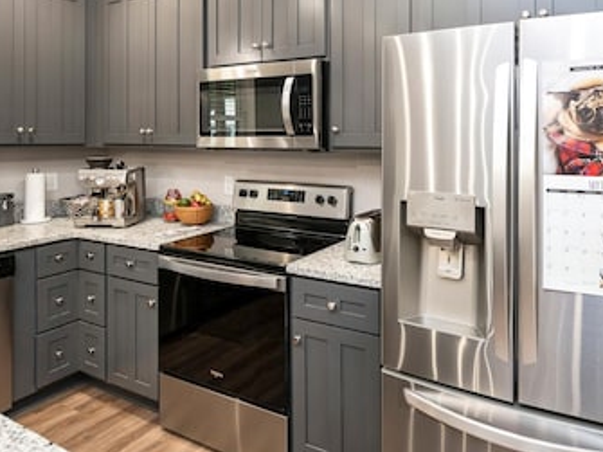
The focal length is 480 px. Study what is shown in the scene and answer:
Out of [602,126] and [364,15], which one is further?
[364,15]

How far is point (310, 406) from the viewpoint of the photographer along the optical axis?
2126 millimetres

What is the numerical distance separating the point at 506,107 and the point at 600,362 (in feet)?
2.43

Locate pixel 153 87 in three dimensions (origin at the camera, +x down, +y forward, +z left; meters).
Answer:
(-0.88, 3.00, 0.91)

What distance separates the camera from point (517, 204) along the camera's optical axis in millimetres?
1370

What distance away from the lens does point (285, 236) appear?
2.76 metres

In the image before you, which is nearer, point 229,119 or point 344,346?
point 344,346

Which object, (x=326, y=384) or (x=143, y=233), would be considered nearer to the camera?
(x=326, y=384)

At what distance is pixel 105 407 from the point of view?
9.46ft

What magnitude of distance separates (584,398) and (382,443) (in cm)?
69

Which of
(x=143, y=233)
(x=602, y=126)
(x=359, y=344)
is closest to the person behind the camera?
(x=602, y=126)

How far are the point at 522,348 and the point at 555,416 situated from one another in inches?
8.0

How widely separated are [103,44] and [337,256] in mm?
2245

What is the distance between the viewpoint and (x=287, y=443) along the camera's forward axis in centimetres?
220

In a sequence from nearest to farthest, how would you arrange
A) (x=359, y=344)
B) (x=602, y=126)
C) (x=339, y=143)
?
(x=602, y=126) → (x=359, y=344) → (x=339, y=143)

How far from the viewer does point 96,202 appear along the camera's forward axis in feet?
10.3

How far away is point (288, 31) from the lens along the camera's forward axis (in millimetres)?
2420

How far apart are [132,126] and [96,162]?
0.34 meters

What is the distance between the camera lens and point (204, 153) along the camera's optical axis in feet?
10.7

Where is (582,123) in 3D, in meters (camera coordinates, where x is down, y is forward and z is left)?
(-0.28, 1.26, -0.77)

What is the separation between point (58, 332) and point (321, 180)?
1706 mm

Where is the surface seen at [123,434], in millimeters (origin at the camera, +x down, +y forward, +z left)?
(1032, 2623, 887)

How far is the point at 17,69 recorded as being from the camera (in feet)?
9.52
